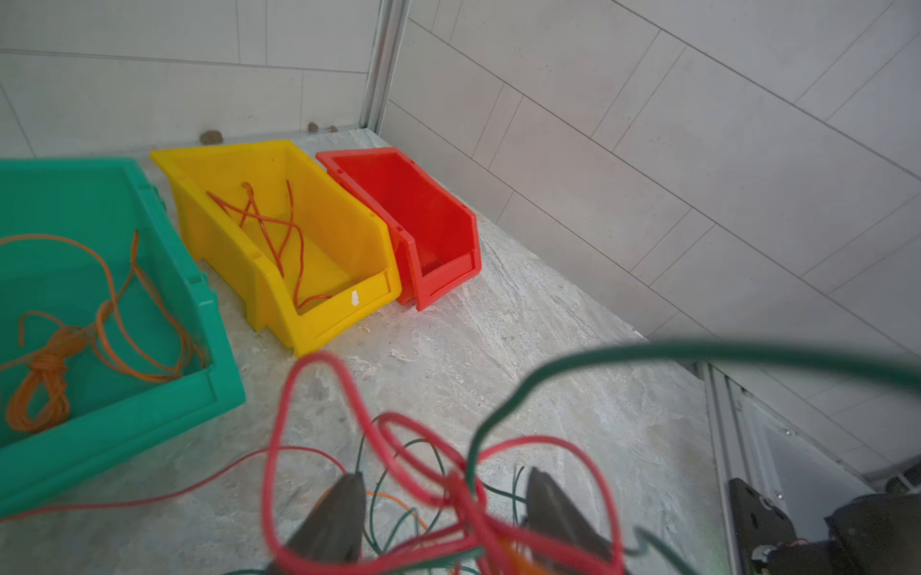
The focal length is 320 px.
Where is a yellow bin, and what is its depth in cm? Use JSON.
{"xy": [350, 264], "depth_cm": 32.9}
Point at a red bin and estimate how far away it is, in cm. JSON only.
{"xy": [430, 222], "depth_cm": 40.0}
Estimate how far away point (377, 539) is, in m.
0.21
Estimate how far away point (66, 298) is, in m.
0.22
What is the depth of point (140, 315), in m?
0.24
